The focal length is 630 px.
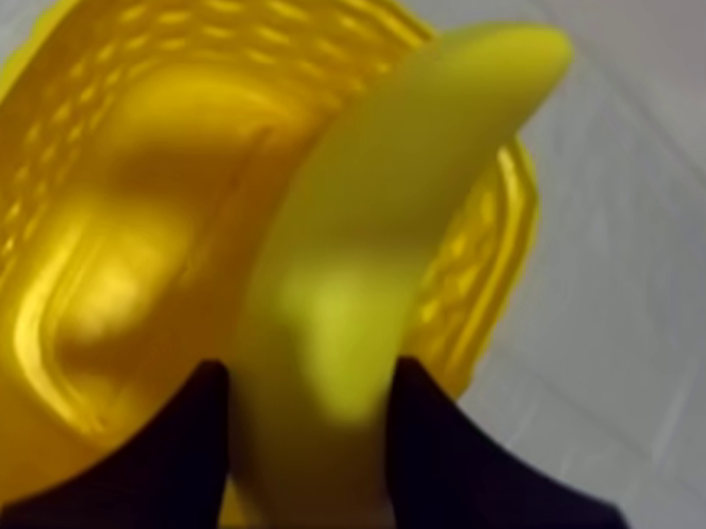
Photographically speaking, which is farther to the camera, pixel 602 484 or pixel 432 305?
pixel 602 484

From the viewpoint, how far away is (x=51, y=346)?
255 mm

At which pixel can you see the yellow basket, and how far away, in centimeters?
[78,268], 26.0 centimeters

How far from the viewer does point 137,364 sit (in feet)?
0.883

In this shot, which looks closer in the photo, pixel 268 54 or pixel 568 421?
pixel 268 54

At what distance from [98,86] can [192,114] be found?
0.053 meters

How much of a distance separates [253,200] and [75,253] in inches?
3.35

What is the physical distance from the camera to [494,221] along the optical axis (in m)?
0.234

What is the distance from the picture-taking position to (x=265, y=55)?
10.31 inches

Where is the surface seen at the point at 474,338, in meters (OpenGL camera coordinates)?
(0.042, -0.026, -0.217)

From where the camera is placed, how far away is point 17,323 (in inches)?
9.81

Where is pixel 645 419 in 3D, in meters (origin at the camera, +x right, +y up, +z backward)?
(0.190, -0.100, -0.371)

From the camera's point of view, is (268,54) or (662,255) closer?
(268,54)

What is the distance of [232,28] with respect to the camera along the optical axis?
24.2 cm

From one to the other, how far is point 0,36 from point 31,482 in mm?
199

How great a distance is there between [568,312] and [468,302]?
145mm

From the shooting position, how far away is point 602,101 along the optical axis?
0.364m

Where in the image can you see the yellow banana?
(387, 236)

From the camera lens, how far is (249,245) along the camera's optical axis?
28.6 cm
